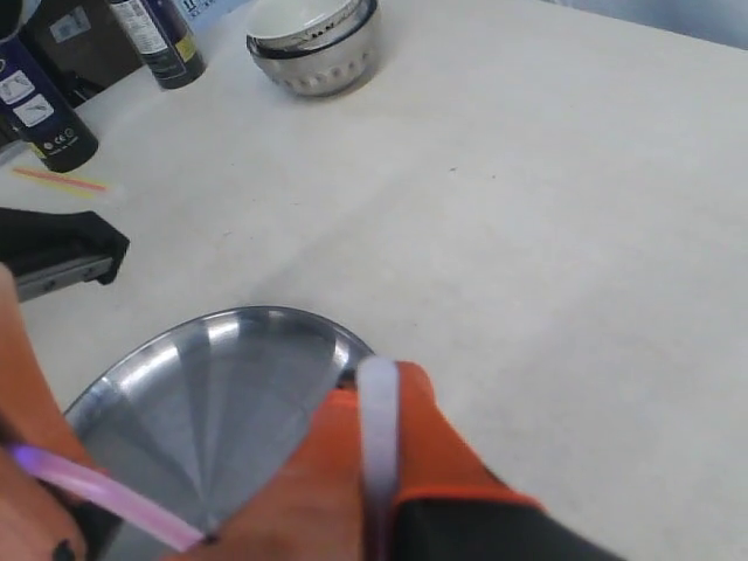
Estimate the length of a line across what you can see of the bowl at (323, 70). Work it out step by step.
True size ~ 11.2 cm
Edges: (266, 74), (377, 37)
Size in pixels = sqrt((377 - 266)**2 + (74 - 37)**2) = 117 px
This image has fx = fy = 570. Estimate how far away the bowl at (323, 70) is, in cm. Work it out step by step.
Depth = focal length * true size / size in pixels = 570 * 11.2 / 117 = 54.6 cm
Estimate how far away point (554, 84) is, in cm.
47.9
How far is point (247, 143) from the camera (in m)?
0.567
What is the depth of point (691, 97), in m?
0.420
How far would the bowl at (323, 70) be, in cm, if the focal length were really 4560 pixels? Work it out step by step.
Depth = focal length * true size / size in pixels = 4560 * 11.2 / 117 = 436.5 cm
